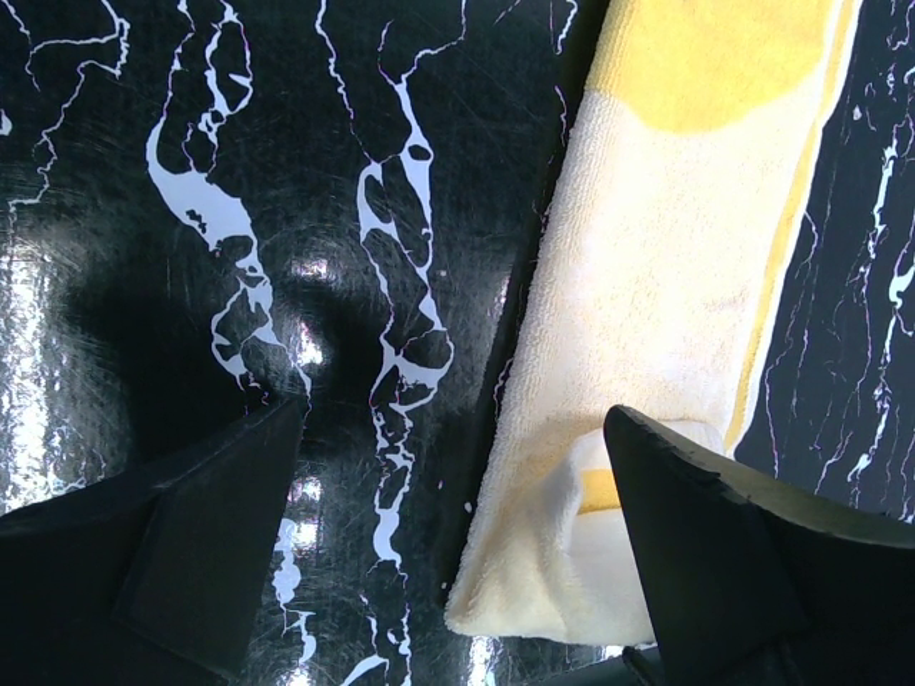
What distance along the pointing axis separates the jaws from the towel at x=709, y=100?
0.126 m
In which direction and by how much should the end effector translate sideways to align with the towel?
right 0.096 m
